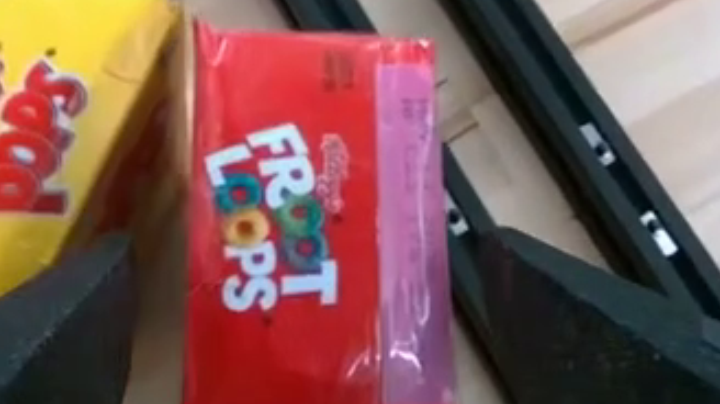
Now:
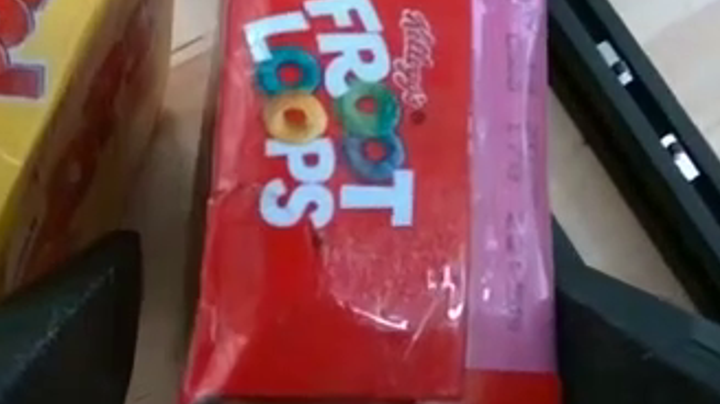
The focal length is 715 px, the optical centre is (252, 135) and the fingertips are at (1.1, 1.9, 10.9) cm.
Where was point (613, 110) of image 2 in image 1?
[595, 190]
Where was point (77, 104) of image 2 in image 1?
[98, 204]
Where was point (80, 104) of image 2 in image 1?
[101, 203]
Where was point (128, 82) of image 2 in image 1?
[146, 171]
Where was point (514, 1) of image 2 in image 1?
[410, 119]
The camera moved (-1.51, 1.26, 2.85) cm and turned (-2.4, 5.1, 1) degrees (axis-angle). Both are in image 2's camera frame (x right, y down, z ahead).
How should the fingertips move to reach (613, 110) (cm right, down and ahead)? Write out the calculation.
Same point in image 1: (595, 190)
Lens distortion: small
With the camera's turn undone = (595, 190) rotated by (2.4, -5.1, -1) degrees = (520, 153)
Parallax in x = 520 − 613 = -93 px
Pixels from centre = 520 − 252 = 268 px
Depth = (focal length × move right − pixels from centre × move ahead) ÷ parallax = (715 × (-1.51) − 268 × 2.85) ÷ (-93) = (-1079.65 − 763.8) ÷ (-93) = -1843.45 ÷ (-93) = 19.8 cm
Right of the camera = (x − centre x) × depth ÷ focal length = (613 − 252) × 19.8 ÷ 715 = 10.0 cm
Down from the camera = (y − centre y) × depth ÷ focal length = (110 − 135) × 19.8 ÷ 715 = -0.7 cm
From the fingertips = (right, down, depth) − fingertips = (10.0, -0.7, 19.8) − (1.1, 1.9, 10.9) = (8.9, -2.6, 8.9) cm
Between the fingers? no
